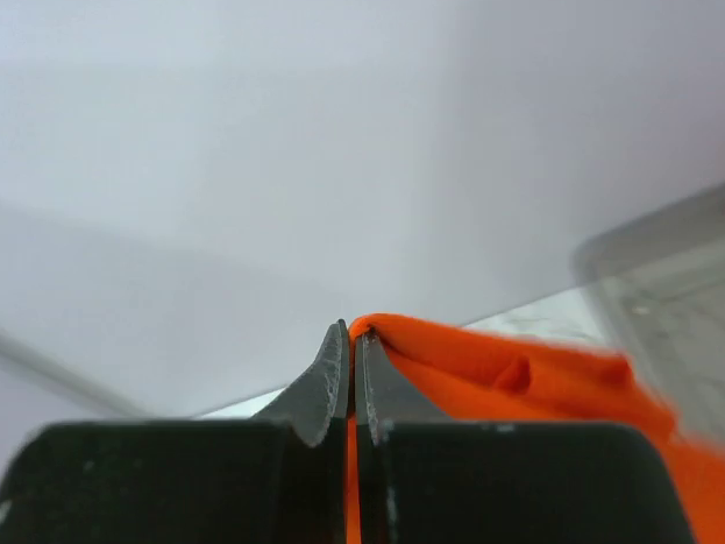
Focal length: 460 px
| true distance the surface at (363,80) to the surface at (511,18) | 6 inches |
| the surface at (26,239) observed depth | 25 inches |
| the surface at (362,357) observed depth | 4 inches |
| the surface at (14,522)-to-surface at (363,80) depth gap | 17 inches |
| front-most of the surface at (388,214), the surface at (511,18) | the surface at (511,18) |
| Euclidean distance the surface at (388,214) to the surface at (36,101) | 16 inches |
